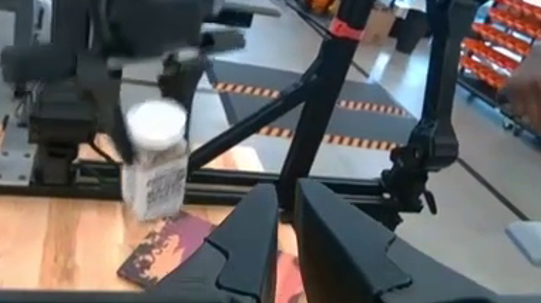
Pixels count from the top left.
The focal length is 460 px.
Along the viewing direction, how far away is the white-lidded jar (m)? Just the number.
0.356

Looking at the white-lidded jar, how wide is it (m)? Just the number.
0.043

